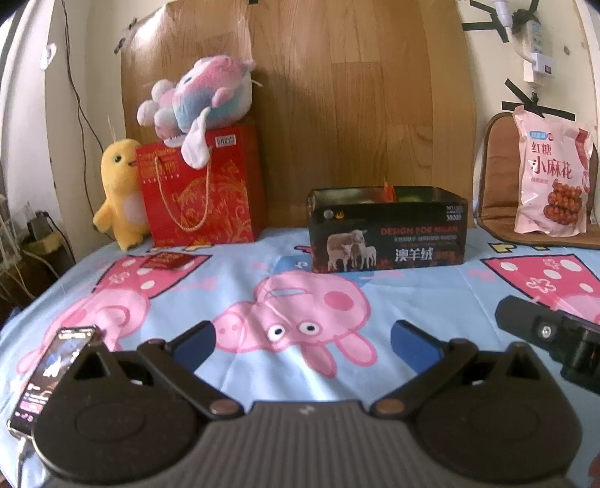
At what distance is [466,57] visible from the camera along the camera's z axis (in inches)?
13.80

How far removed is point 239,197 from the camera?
0.434m

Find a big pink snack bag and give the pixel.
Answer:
(553,174)

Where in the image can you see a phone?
[49, 369]

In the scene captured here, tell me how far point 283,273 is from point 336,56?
390 mm

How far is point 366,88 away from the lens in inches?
16.51

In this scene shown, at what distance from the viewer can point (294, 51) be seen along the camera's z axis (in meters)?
0.408

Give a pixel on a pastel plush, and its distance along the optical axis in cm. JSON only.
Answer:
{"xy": [198, 95], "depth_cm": 33.8}

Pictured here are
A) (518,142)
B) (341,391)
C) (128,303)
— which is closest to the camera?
(341,391)

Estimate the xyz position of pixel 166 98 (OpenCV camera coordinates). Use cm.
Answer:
(-24.7, -28.2, 38.9)

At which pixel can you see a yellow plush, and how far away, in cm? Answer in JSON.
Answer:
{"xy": [120, 187], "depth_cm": 42.8}

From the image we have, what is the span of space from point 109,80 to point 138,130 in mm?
184

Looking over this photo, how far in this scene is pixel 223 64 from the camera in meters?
0.348

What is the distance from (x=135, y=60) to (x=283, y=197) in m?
0.496

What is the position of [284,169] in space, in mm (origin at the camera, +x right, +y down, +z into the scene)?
(-43, -170, 514)

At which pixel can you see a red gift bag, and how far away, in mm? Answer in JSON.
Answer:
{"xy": [200, 191], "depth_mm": 429}

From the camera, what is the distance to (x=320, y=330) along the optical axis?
244 millimetres

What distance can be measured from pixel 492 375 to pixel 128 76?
2.499ft

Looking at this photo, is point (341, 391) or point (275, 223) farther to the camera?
point (275, 223)

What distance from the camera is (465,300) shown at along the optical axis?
25.6 cm

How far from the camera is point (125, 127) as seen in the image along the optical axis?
0.509 meters

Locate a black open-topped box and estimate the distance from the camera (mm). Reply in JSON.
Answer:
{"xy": [388, 234], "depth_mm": 317}

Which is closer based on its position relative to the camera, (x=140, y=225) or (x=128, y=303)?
(x=128, y=303)
